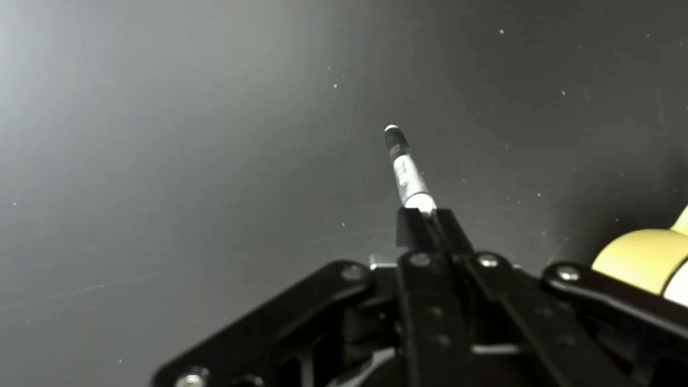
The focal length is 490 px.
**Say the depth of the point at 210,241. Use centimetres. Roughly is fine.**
34 centimetres

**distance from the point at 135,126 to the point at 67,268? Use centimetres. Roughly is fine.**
11 centimetres

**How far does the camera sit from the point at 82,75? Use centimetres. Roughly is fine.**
33 centimetres

